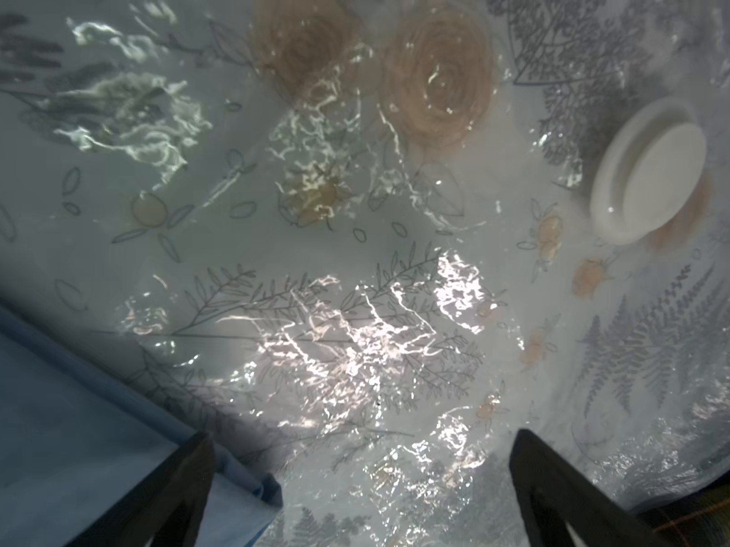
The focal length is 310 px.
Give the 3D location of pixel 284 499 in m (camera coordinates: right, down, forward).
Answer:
(-0.037, 0.099, 0.142)

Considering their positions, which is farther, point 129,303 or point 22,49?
point 129,303

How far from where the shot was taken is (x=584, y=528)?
0.067 metres

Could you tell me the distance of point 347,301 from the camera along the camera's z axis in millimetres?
118

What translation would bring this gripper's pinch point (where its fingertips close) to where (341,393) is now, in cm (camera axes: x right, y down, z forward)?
(-0.8, -0.2, 3.6)

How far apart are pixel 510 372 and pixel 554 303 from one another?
3.9 centimetres

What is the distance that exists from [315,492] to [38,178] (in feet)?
0.501

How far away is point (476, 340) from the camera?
0.146 metres

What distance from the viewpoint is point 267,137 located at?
91 mm

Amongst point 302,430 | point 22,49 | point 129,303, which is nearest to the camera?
point 22,49

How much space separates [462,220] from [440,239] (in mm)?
11

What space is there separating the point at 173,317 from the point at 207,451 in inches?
1.60

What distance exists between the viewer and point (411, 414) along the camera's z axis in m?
0.149

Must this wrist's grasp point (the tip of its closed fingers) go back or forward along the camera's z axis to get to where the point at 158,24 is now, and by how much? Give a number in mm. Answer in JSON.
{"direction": "back", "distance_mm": 21}

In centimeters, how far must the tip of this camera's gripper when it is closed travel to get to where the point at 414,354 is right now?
5.1

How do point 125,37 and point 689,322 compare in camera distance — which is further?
point 689,322

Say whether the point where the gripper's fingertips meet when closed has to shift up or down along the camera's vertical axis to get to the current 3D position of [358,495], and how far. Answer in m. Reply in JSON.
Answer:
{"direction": "down", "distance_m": 0.056}

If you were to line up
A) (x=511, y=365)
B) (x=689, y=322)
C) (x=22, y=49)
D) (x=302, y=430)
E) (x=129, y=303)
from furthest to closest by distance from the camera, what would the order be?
(x=689, y=322) > (x=511, y=365) > (x=302, y=430) > (x=129, y=303) > (x=22, y=49)

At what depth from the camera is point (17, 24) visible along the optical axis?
0.221 ft

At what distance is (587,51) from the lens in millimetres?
115

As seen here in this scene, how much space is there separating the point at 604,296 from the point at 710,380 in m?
0.160

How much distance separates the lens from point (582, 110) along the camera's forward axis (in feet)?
0.401

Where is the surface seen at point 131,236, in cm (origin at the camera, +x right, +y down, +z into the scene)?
(-6.9, -1.0, 8.8)

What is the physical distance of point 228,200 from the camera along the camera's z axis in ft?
0.306

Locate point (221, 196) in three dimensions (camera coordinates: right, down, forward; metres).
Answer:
(-0.044, -0.022, 0.092)

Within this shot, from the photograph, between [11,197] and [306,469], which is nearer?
[11,197]
